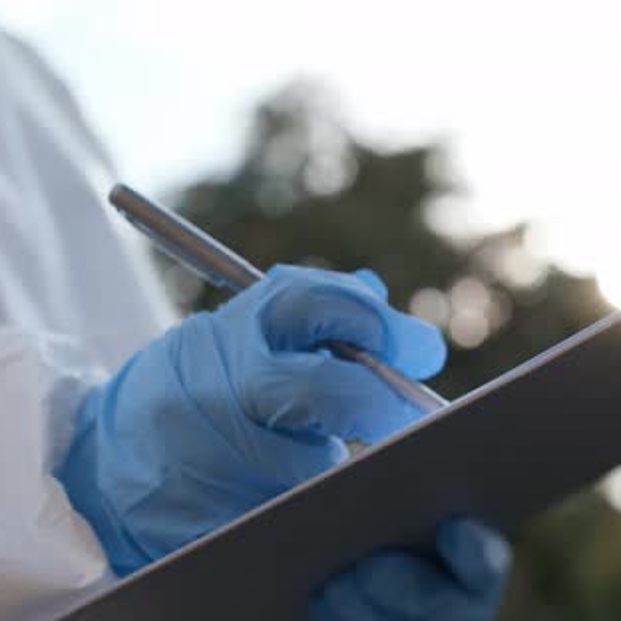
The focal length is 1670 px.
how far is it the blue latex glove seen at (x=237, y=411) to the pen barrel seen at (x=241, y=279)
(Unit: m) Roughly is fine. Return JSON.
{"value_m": 0.06}
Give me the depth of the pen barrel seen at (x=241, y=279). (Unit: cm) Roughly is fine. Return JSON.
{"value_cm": 58}
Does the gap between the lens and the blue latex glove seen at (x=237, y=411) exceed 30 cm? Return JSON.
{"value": true}
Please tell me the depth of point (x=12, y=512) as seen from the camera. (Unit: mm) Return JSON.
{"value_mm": 522}
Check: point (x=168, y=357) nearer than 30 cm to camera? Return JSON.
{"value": false}
